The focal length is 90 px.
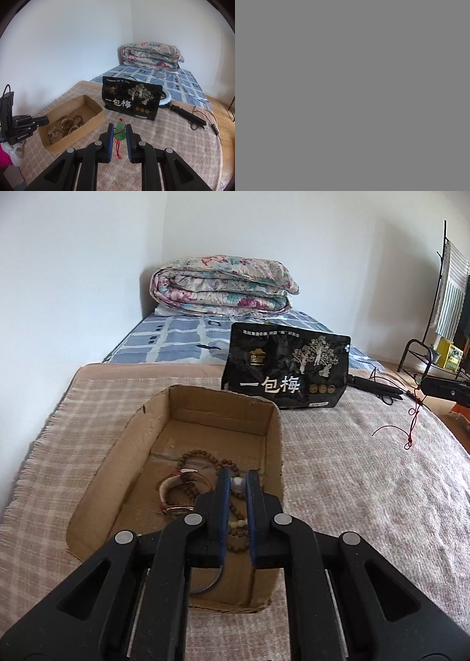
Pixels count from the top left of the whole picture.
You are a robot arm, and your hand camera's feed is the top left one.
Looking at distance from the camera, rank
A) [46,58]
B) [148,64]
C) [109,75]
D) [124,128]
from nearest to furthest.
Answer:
[124,128] → [46,58] → [109,75] → [148,64]

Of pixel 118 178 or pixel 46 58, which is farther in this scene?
pixel 46 58

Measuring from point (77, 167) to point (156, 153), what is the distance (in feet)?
0.22

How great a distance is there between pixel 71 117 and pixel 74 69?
0.39 meters

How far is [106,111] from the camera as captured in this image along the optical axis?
0.41 meters

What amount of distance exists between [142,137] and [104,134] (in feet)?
0.77

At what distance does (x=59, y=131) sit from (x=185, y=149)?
1.610 ft

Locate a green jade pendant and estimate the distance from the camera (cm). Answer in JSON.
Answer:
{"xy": [120, 130], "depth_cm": 11.9}

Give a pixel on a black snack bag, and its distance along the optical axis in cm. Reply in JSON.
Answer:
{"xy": [131, 100], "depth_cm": 34.9}

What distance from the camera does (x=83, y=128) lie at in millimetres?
273

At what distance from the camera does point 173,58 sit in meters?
0.77

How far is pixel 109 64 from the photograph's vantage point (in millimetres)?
941

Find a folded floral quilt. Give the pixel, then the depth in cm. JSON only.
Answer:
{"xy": [152, 57], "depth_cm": 89.0}

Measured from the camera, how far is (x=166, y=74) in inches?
32.30

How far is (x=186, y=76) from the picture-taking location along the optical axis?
2.839 ft

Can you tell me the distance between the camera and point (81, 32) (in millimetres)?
490

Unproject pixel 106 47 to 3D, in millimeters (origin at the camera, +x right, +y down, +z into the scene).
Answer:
(-118, -570, 804)

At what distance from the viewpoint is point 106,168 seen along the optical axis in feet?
0.68

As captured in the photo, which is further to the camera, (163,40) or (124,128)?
(163,40)

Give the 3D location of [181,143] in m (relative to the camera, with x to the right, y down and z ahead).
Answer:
(0.229, 0.150, 0.242)
